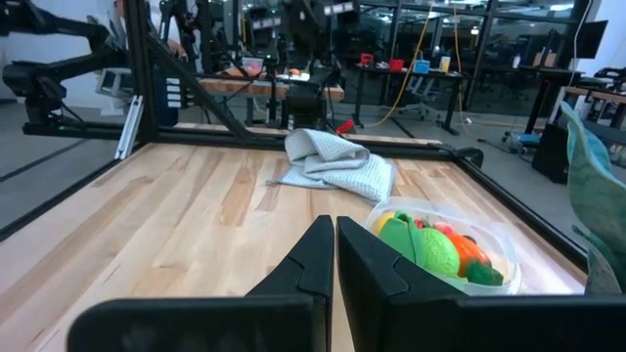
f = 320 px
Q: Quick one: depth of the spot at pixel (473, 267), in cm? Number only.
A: 35.1
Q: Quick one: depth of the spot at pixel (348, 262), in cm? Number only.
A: 8.9
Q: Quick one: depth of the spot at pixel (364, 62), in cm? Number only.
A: 389.0
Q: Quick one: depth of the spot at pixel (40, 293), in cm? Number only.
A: 30.8
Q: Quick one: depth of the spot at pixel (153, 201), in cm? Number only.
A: 48.6
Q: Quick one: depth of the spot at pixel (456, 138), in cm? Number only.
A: 382.0
